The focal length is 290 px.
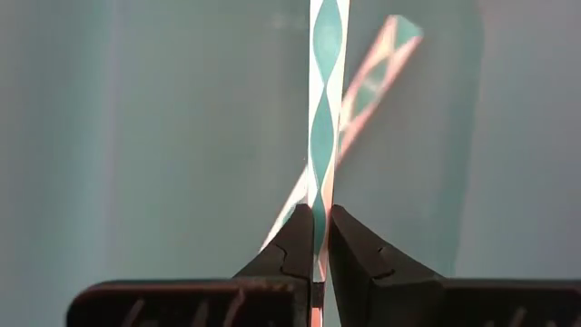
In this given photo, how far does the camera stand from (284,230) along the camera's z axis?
8.3 cm

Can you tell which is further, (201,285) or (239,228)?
(239,228)

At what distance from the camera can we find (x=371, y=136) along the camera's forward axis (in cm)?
13.1

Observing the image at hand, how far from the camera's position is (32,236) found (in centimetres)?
12.3

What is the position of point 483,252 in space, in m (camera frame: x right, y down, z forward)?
(0.090, 0.041, 0.138)

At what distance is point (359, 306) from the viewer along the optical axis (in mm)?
66

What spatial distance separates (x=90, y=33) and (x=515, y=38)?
7.26 inches

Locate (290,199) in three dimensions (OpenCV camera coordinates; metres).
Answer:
(-0.001, 0.015, 0.132)

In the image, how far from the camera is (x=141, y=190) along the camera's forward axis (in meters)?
0.130

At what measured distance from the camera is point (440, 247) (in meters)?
0.137

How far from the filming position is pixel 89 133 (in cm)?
12.5

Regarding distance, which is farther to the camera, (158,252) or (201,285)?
(158,252)

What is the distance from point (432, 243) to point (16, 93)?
0.189m

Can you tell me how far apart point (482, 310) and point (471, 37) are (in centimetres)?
13.3

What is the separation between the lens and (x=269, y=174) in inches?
5.16

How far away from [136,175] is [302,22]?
0.324 feet

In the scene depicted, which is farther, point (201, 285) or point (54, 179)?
point (54, 179)

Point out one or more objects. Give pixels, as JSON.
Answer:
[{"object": "teal-and-white patterned handle", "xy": [322, 109]}]
